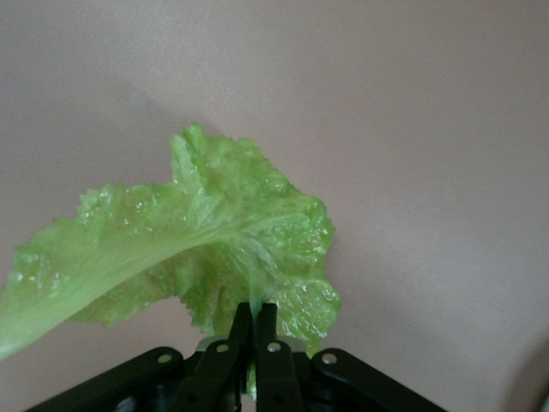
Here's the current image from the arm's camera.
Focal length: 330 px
Could you tell me how far apart the leaf located at 214,249 and point 479,307 really are?
Answer:
Around 9.4 in.
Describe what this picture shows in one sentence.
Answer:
A black gripper is holding a green lettuce leaf above a plain greyish surface.
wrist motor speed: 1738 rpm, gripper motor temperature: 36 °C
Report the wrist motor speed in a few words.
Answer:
1738 rpm
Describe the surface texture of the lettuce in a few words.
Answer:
Crinkled and shiny, with ruffled edges
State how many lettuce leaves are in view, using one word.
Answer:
One
